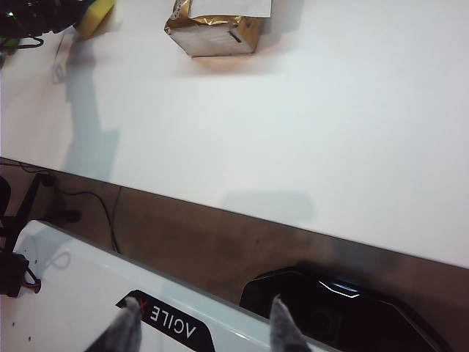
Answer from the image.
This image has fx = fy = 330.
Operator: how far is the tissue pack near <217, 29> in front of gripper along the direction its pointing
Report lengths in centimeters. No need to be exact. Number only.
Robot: 31
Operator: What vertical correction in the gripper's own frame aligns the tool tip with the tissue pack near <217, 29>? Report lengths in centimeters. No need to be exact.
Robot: 3 up
